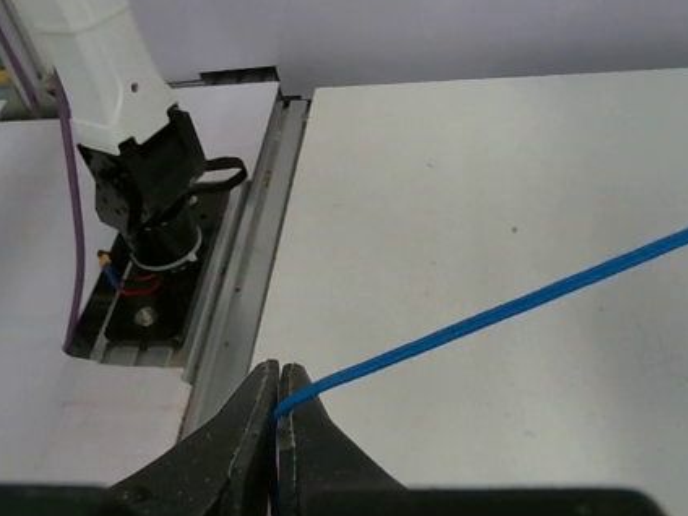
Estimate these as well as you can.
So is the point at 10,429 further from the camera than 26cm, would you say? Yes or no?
Yes
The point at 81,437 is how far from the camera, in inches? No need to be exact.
18in from the camera.
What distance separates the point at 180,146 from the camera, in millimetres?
I'd estimate 482mm.
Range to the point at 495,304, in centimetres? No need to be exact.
Its depth is about 51cm.
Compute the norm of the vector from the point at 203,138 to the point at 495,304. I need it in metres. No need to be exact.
~0.39m
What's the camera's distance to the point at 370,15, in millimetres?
That's 739mm.
